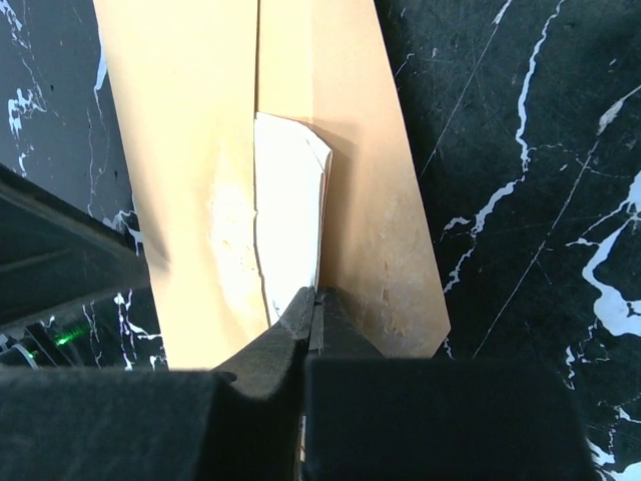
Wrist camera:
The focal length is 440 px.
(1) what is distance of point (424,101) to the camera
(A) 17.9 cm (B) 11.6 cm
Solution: B
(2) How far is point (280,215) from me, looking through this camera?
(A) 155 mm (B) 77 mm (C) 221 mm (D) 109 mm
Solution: A
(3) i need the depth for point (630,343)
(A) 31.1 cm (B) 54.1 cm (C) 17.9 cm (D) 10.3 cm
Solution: D
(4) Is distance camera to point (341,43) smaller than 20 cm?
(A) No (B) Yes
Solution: B
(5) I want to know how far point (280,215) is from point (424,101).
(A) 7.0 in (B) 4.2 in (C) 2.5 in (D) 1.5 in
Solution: C
